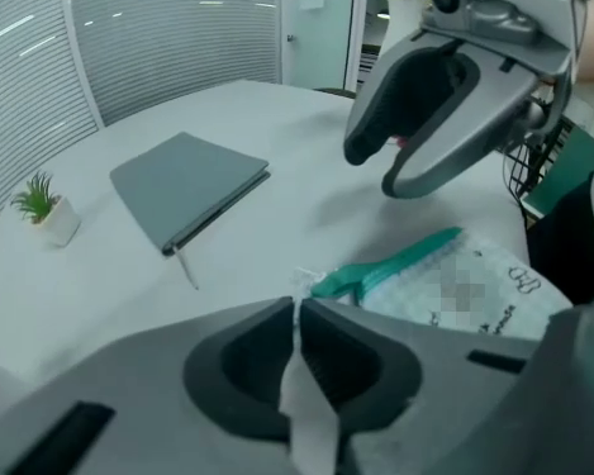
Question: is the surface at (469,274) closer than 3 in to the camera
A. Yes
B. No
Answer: B. No

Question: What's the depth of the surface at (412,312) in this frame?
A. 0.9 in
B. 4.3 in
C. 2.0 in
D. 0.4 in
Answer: B. 4.3 in

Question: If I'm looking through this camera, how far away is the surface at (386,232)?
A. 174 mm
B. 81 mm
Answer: A. 174 mm

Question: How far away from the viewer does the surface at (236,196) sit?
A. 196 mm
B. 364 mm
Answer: A. 196 mm

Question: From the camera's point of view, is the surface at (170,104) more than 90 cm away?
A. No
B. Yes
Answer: A. No

